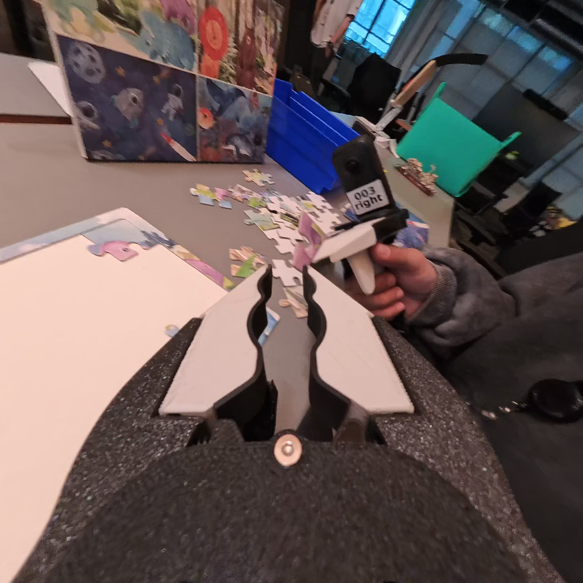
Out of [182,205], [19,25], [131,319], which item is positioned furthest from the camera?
[19,25]

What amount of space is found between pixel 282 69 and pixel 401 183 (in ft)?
3.48

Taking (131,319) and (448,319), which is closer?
(131,319)

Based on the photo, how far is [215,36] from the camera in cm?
32.9

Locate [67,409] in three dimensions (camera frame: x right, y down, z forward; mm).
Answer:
(-142, 75, 155)

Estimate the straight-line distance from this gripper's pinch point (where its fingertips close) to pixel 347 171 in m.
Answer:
0.18

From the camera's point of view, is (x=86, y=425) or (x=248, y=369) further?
(x=86, y=425)

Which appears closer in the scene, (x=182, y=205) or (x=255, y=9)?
(x=182, y=205)

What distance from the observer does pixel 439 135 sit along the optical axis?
3.745 feet

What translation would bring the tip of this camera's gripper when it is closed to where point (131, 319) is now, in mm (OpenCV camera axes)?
(-134, 38, 53)

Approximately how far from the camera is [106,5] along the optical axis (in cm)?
24.5

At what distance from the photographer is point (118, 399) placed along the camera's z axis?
6.5 cm

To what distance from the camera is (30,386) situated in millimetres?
154

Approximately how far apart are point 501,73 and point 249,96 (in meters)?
7.09

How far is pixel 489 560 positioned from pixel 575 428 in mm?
231

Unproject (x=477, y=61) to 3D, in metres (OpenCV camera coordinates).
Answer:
(0.927, -1.145, 1.218)

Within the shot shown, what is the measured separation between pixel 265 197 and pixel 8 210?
306 mm

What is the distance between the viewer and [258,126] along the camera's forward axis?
0.45 metres

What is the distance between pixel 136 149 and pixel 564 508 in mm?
530

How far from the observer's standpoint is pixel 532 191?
11.246 feet

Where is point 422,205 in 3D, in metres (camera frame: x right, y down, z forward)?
(0.470, -0.308, 0.876)

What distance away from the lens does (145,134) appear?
0.32 m

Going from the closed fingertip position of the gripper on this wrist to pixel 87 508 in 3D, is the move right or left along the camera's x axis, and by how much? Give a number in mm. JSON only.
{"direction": "left", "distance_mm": 39}

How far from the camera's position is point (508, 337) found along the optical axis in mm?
255

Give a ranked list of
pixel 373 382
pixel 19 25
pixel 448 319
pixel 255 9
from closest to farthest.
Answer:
pixel 373 382, pixel 448 319, pixel 255 9, pixel 19 25

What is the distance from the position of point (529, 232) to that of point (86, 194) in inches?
206.22

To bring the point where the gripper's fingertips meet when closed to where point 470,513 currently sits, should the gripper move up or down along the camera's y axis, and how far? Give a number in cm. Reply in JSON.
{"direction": "down", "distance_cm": 5.4}
